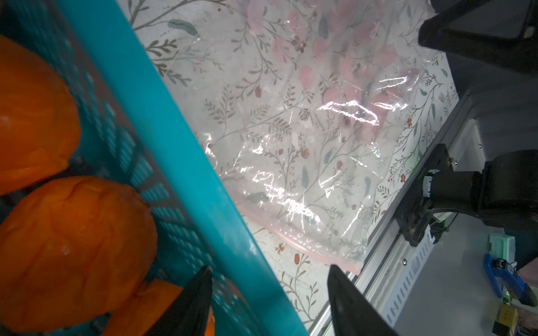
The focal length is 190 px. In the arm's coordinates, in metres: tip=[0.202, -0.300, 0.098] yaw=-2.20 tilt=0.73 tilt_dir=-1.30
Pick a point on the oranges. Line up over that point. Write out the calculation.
Oranges: at (73, 250)
Where the gripper would land: (269, 274)
Gap right in the picture ≈ -0.086 m
Gap up in the picture ≈ 0.013 m
Picture right, in the arm's axes = (cos(yaw), sin(yaw)) = (cos(-2.20), sin(-2.20)) = (-0.589, -0.808)
Picture up, in the arm's axes = (-sin(yaw), cos(yaw)) = (0.808, -0.589)
Move = gap right * picture right + gap up * picture up = -0.086 * (-0.589, -0.808) + 0.013 * (0.808, -0.589) = (0.061, 0.062) m
New position = tip + move = (0.202, -0.300) + (0.061, 0.062) = (0.263, -0.238) m
Distance to move = sqrt(0.061^2 + 0.062^2) = 0.087 m
Lined up to begin with (within 0.02 m)? 0.087 >= 0.02, so no
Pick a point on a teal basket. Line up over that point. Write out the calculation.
Teal basket: at (174, 146)
Where the gripper would land: (269, 274)
Gap right in the picture ≈ -0.046 m
Gap up in the picture ≈ 0.056 m
Picture right, in the arm's axes = (cos(yaw), sin(yaw)) = (cos(-2.20), sin(-2.20)) = (-0.589, -0.808)
Picture up, in the arm's axes = (-sin(yaw), cos(yaw)) = (0.808, -0.589)
Move = gap right * picture right + gap up * picture up = -0.046 * (-0.589, -0.808) + 0.056 * (0.808, -0.589) = (0.072, 0.004) m
New position = tip + move = (0.202, -0.300) + (0.072, 0.004) = (0.274, -0.296) m
Distance to move = sqrt(0.072^2 + 0.004^2) = 0.072 m
Lined up to begin with (within 0.02 m)? 0.072 >= 0.02, so no
